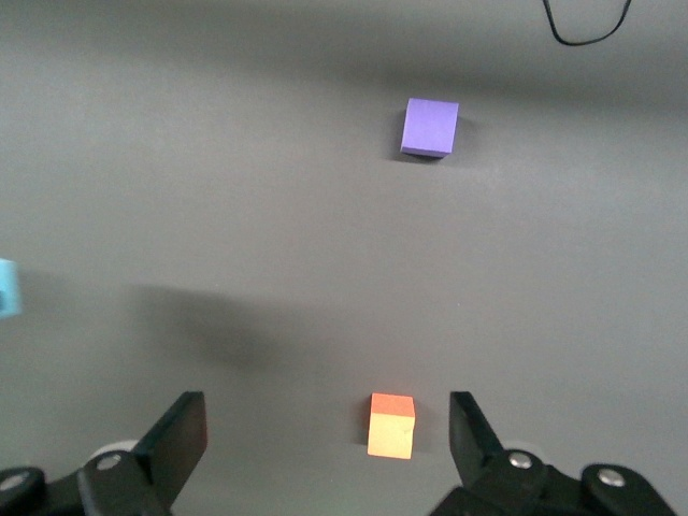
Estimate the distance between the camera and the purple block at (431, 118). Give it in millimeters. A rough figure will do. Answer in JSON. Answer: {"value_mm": 509}
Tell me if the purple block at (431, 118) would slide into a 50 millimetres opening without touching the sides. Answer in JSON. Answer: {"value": false}
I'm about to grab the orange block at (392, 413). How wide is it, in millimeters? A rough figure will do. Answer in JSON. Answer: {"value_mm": 58}
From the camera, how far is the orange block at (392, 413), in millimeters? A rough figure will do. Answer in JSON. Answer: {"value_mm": 570}
